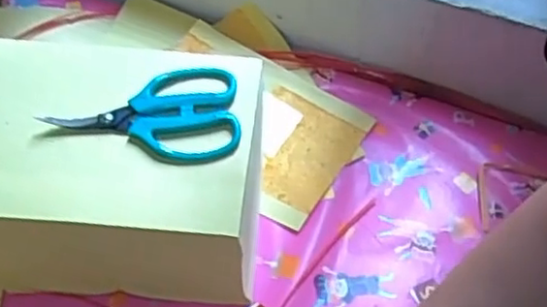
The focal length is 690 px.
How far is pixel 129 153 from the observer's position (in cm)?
52.8

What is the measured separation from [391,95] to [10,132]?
0.402 metres

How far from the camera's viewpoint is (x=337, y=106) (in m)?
0.745

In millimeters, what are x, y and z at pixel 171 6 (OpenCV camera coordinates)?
(-121, -174, 815)

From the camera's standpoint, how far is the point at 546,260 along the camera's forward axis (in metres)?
0.386

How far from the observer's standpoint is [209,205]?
1.666ft

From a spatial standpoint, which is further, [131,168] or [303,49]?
[303,49]

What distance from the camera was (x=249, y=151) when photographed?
0.531m

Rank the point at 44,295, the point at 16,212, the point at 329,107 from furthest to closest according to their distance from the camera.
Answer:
the point at 329,107 > the point at 44,295 > the point at 16,212

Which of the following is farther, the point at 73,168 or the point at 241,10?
the point at 241,10

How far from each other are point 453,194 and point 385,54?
0.556ft

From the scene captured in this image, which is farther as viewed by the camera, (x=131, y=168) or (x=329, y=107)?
(x=329, y=107)

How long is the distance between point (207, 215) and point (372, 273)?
216 mm

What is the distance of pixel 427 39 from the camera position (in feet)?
2.313

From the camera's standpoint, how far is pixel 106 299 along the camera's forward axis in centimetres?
63.2

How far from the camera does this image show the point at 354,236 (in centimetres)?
66.7

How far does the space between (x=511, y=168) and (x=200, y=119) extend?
34.3 centimetres

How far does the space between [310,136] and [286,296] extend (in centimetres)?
18.1

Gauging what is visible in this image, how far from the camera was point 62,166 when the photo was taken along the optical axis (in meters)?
0.521

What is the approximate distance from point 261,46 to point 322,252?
0.862ft

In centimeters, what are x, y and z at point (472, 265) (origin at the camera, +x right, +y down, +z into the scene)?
(11.9, 6.7, 40.8)

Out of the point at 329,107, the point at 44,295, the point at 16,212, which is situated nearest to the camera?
the point at 16,212

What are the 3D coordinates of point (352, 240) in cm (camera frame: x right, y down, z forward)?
(7.6, 8.4, 66.3)
